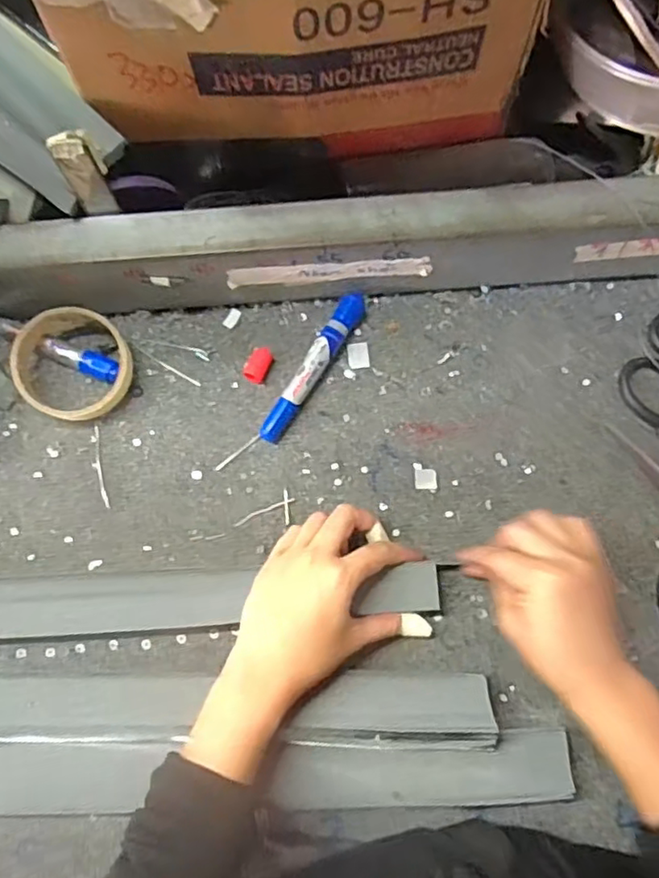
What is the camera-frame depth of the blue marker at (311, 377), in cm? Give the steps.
Edges: (360, 294), (268, 443)
Physical span across the line of sight ~ 13.9 cm
Span in pixels = sqrt((360 - 268)**2 + (443 - 294)**2) = 175 px
Focal length ~ 620 px
Depth = focal length * physical span / span in pixels = 620 * 13.9 / 175 = 49.2 cm
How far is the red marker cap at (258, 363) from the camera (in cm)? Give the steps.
Edges: (267, 347), (249, 382)
Physical span across the line of sight ~ 3.1 cm
Span in pixels = sqrt((267 - 249)**2 + (382 - 347)**2) = 39 px
Depth = focal length * physical span / span in pixels = 620 * 3.1 / 39 = 49.3 cm
